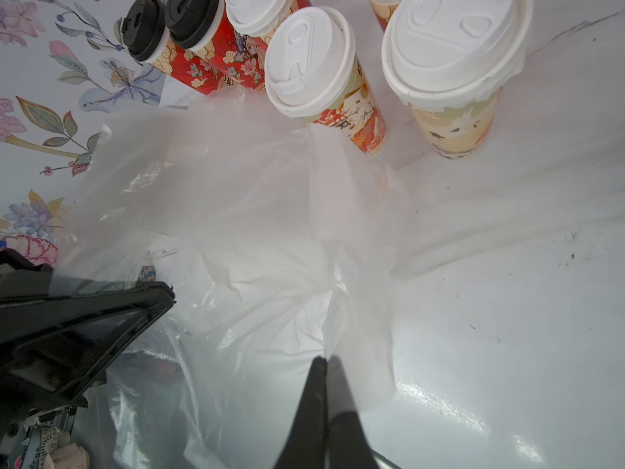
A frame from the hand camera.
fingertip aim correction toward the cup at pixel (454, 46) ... right: 77 millimeters, then up: 107 millimeters
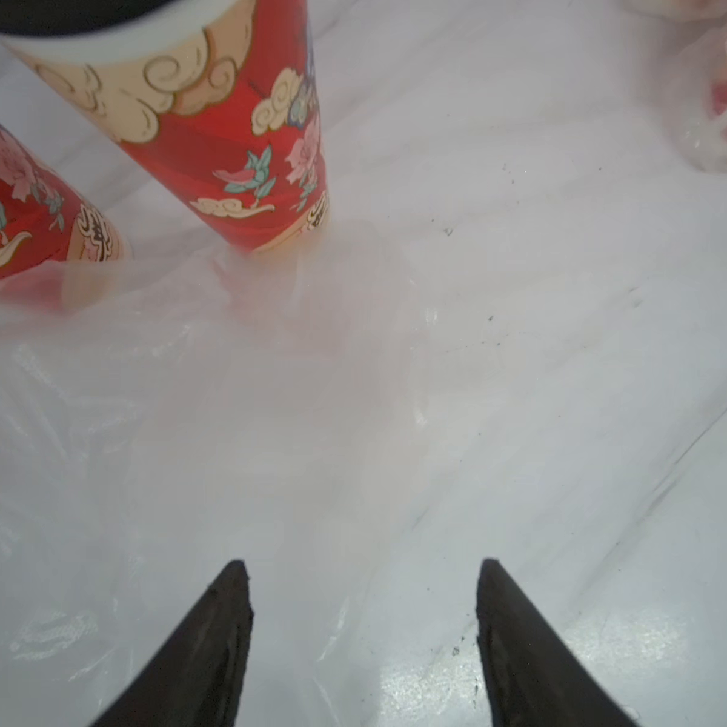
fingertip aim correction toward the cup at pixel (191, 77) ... left: 40 millimeters, then up: 99 millimeters
